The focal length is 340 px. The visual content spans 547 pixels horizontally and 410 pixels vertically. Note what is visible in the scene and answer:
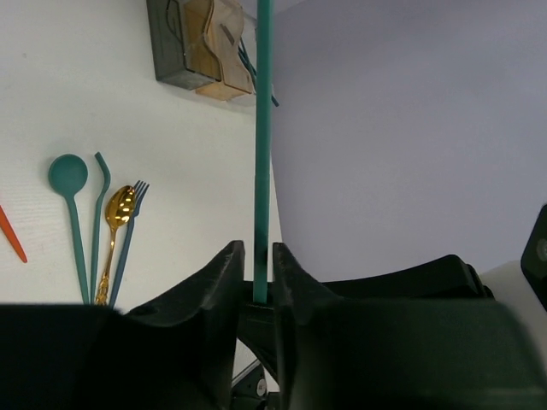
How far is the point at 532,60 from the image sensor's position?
54.8cm

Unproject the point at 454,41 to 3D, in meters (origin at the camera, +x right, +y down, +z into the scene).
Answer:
(0.335, -0.308, 0.600)

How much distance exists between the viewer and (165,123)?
0.50 m

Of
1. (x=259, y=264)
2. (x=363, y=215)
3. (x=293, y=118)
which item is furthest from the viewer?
(x=293, y=118)

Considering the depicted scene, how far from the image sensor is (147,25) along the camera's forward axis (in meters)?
0.48

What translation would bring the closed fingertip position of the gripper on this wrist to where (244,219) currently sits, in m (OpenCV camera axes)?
(-0.043, -0.001, 0.494)

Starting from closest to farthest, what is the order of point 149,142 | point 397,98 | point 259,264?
point 259,264 → point 149,142 → point 397,98

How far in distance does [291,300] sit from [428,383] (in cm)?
5.3

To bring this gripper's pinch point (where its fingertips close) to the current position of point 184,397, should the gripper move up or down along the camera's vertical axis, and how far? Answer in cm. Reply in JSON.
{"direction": "down", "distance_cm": 1.7}

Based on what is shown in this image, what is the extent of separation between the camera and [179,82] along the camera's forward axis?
505mm

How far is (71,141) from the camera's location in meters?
0.37

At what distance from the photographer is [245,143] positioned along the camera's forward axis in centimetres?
67.1

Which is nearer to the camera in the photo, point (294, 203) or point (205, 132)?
point (205, 132)

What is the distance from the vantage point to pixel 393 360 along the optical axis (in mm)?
30

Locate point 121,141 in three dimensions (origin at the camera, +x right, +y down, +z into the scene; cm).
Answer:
(-19.2, -9.0, 43.0)

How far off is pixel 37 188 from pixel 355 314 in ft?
1.30

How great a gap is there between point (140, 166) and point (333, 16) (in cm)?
53.6

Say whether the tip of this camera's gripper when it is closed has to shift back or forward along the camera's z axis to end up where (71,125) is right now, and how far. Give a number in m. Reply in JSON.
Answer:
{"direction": "forward", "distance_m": 0.226}

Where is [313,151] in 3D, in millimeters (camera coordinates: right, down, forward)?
(98, -134, 757)

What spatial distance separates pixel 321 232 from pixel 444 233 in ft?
0.83

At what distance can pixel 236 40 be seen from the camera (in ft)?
1.93

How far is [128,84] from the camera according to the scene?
44.6 centimetres

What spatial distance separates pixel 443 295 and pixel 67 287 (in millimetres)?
363

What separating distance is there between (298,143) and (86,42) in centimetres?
47.5

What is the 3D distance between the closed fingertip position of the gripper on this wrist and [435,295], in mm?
85

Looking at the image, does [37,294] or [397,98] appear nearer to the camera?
[37,294]

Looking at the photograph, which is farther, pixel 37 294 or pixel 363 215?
pixel 363 215
